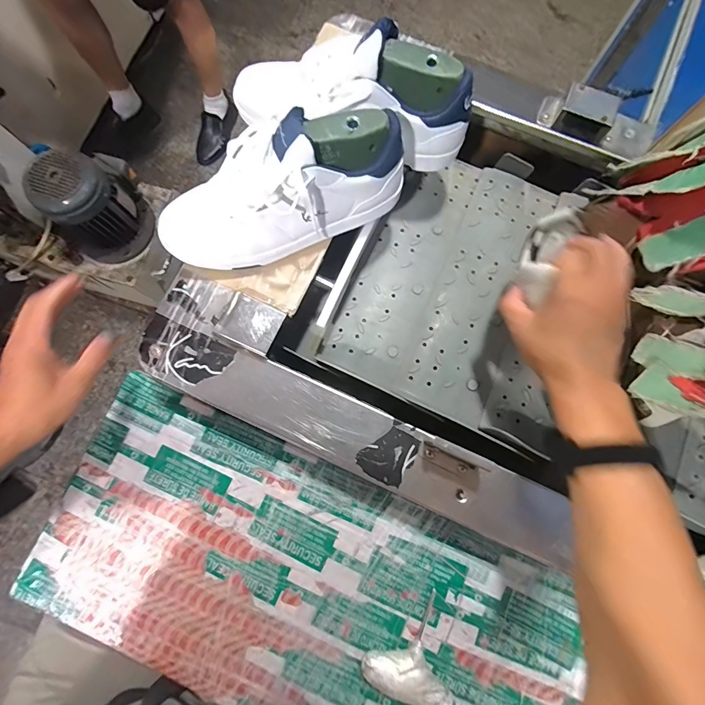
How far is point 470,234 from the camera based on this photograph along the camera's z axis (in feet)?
1.778

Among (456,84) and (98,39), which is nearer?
(456,84)

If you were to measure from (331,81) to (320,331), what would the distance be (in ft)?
0.995

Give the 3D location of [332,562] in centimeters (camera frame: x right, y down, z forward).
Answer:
(-2.6, 27.3, 48.1)

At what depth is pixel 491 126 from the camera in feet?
1.858

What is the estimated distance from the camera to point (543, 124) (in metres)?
0.517

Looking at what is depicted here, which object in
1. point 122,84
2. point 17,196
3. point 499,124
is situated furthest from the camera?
point 122,84

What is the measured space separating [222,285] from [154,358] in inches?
4.82

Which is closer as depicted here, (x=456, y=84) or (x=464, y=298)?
(x=456, y=84)

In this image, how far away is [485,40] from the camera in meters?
1.454

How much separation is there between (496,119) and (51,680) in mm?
956

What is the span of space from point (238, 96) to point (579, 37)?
1.684 metres

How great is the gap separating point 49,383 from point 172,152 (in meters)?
1.288

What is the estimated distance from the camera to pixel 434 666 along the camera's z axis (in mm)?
457

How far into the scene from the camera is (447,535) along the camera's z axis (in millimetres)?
483

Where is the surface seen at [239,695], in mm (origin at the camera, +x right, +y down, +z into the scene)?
(-139, 423, 454)

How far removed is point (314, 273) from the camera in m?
0.477

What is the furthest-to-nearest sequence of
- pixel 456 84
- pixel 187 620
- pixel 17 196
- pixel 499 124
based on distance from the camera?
pixel 17 196 > pixel 499 124 > pixel 187 620 > pixel 456 84

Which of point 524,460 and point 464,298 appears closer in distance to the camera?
point 524,460

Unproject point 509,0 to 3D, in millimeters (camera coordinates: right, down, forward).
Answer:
(606, -1355, 1422)

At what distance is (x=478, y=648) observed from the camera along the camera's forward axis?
18.13 inches

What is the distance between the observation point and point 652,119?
53.1 centimetres

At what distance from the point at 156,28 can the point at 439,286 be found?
1.586 metres
